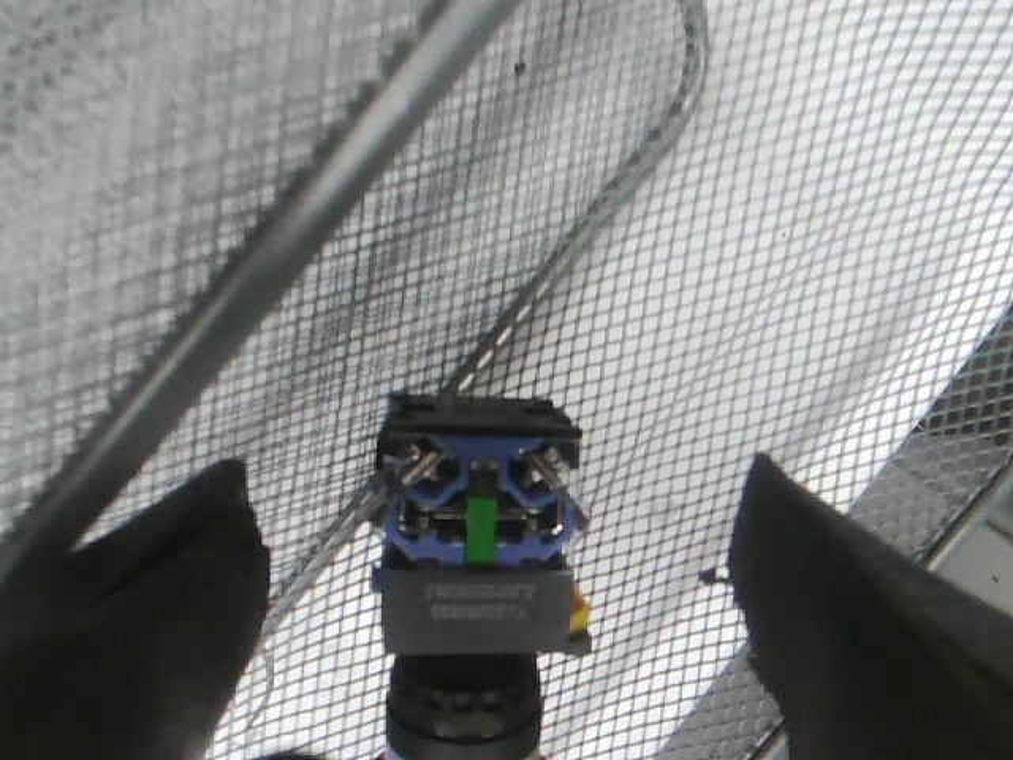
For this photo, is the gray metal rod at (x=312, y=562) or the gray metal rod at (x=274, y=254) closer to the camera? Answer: The gray metal rod at (x=274, y=254)
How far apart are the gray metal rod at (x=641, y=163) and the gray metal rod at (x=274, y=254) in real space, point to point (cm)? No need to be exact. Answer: About 14 centimeters
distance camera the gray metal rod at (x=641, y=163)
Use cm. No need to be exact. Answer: About 20 centimeters
